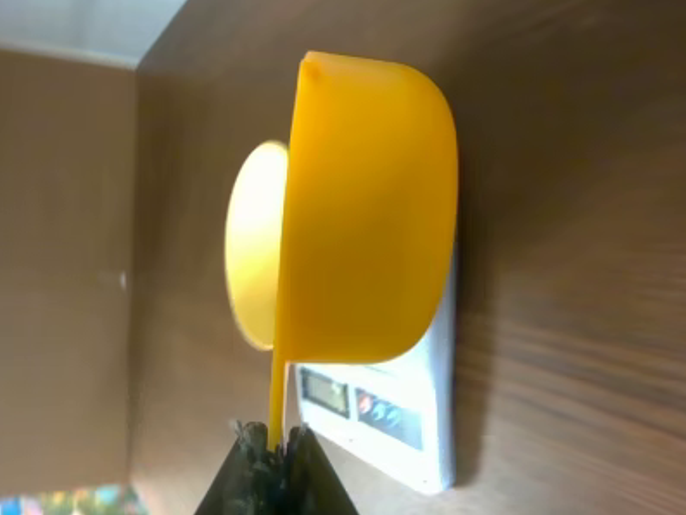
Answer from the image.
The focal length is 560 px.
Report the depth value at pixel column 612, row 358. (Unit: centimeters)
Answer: roughly 23.8 cm
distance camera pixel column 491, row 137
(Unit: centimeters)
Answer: roughly 29.4 cm
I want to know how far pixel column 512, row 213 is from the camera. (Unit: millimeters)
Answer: roughly 282 mm
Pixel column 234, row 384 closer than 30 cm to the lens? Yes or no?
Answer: no
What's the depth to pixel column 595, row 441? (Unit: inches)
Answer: roughly 9.6 in
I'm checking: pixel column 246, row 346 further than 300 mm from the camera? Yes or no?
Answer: yes
